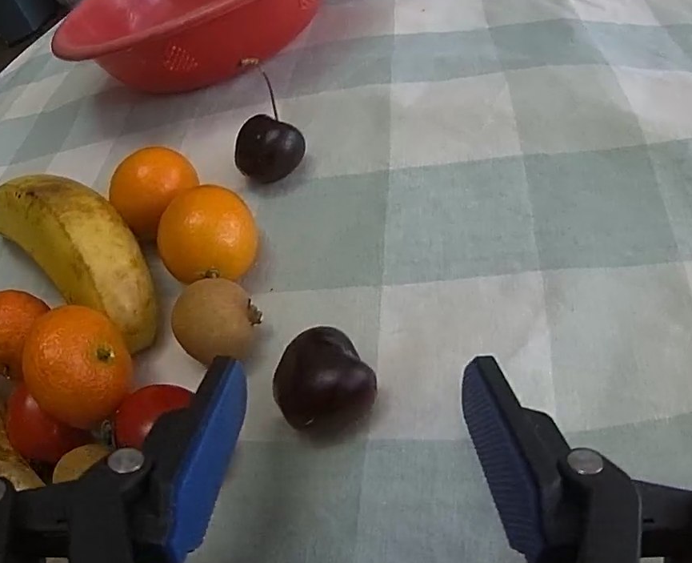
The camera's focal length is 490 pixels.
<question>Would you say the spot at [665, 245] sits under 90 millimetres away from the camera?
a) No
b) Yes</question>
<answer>a)</answer>
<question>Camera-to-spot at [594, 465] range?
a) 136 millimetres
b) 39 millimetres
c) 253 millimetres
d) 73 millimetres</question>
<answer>d)</answer>
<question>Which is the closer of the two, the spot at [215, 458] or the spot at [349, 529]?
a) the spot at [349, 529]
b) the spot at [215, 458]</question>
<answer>b)</answer>
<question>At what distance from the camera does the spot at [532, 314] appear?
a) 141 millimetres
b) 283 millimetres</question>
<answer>a)</answer>
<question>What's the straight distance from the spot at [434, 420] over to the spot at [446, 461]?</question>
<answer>12 millimetres</answer>
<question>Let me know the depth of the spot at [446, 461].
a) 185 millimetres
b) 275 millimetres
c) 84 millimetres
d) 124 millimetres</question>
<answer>d)</answer>
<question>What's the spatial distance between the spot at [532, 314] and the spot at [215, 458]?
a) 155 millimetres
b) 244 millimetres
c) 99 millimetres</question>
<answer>c)</answer>
